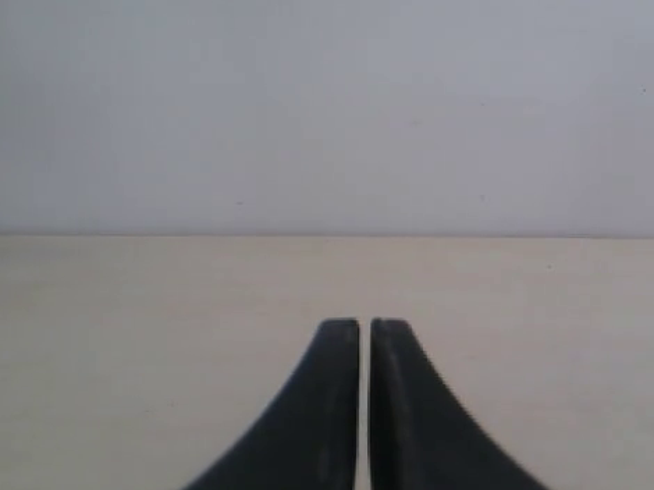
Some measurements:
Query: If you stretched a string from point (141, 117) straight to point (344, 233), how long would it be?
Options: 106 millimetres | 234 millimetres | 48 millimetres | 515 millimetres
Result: 234 millimetres
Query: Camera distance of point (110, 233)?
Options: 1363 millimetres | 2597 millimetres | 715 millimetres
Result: 715 millimetres
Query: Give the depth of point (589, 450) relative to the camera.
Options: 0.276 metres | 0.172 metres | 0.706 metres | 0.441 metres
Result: 0.441 metres
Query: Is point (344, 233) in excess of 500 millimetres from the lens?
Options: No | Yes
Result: Yes
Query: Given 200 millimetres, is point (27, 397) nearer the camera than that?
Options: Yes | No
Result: No
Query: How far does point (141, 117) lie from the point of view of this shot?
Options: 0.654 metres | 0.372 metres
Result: 0.654 metres
